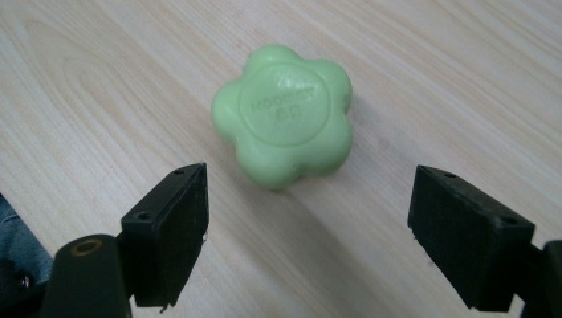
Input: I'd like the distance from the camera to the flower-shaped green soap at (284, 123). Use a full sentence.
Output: The z-distance from the camera to the flower-shaped green soap at (284, 123) is 12.0 cm.
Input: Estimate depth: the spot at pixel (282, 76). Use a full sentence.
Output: From where the picture was taken, the spot at pixel (282, 76) is about 12.5 cm away.
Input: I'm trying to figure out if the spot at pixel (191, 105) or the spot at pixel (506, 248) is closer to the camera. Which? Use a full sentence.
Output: Looking at the spot at pixel (191, 105) and the spot at pixel (506, 248), what sits nearer the lens is the spot at pixel (506, 248).
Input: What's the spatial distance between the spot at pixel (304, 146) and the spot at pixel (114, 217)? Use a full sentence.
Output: The actual distance between the spot at pixel (304, 146) and the spot at pixel (114, 217) is close to 10.6 cm.
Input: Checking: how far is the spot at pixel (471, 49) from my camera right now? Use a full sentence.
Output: From the lens, the spot at pixel (471, 49) is about 16.6 cm away.
